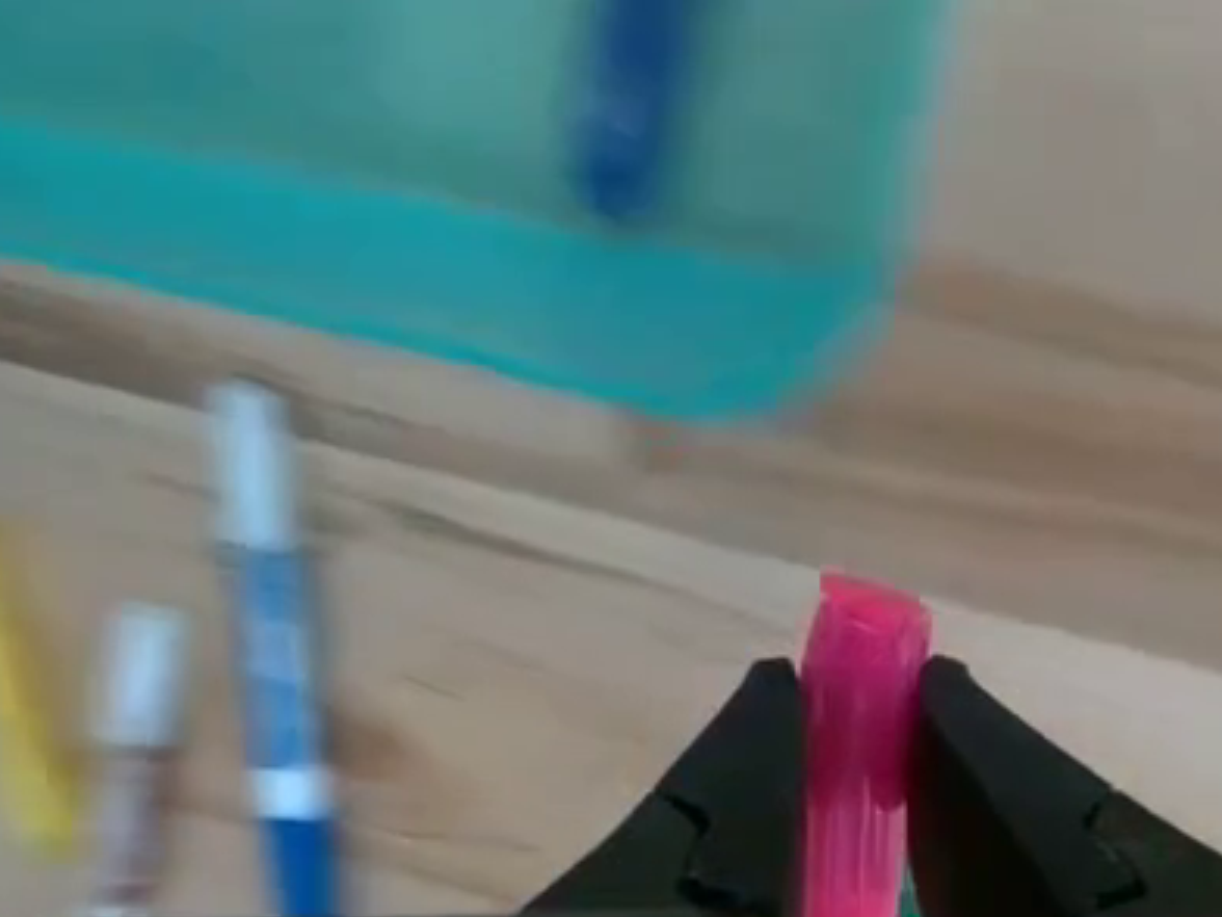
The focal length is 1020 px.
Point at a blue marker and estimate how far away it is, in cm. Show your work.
Position in the image: (643, 29)
Edge pixels: (586, 81), (678, 97)
Size in the image = √((678 - 586)² + (97 - 81)²) = 93 px
Real size ≈ 1.5 cm
Depth = focal length × real size / size in the image = 1020 × 1.5 / 93 = 16.5 cm
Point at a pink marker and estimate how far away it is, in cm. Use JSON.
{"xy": [874, 625], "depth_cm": 10.8}
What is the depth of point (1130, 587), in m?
0.161
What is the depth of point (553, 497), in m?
0.181
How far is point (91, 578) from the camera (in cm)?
21.4
